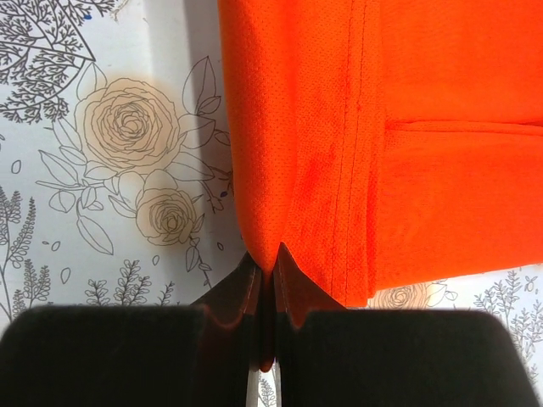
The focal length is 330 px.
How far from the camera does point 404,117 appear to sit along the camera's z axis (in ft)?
0.540

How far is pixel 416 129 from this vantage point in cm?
16.6

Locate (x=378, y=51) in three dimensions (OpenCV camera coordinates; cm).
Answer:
(5.1, -7.5, 15.8)

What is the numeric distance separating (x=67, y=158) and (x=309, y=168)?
0.334 ft

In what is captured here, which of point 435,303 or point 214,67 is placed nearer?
point 214,67

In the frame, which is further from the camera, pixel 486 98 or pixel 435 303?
pixel 435 303

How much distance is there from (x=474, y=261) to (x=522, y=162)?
2.52 inches

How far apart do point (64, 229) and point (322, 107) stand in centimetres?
12.3

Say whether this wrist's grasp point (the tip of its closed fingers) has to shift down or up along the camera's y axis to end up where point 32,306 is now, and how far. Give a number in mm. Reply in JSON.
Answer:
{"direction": "down", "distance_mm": 24}

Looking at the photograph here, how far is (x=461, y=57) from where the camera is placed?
0.175m

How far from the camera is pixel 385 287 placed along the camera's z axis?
0.183 m

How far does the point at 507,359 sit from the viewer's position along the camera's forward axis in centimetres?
3.2

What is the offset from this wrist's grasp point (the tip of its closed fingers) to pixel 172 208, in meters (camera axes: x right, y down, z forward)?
(-0.043, -0.019, 0.001)

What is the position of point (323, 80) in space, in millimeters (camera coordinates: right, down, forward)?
(23, -57, 149)

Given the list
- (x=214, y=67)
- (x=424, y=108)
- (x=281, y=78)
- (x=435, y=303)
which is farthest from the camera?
(x=435, y=303)

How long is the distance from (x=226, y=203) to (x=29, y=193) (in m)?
0.080

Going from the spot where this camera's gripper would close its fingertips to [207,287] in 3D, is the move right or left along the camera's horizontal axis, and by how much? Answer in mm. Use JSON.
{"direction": "left", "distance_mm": 30}

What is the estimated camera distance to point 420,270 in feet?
0.612

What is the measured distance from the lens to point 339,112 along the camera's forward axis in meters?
0.154

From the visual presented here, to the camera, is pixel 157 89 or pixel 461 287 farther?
pixel 461 287

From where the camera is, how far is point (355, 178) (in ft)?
0.519

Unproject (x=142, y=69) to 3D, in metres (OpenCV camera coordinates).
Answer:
(-0.054, -0.058, 0.139)

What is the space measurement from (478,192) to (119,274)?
194 mm

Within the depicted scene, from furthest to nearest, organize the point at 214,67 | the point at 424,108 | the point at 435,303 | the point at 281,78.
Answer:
the point at 435,303, the point at 424,108, the point at 214,67, the point at 281,78

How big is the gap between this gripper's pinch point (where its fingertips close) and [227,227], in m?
0.024

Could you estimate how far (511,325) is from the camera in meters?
0.233

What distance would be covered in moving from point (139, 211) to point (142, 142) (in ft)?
0.098
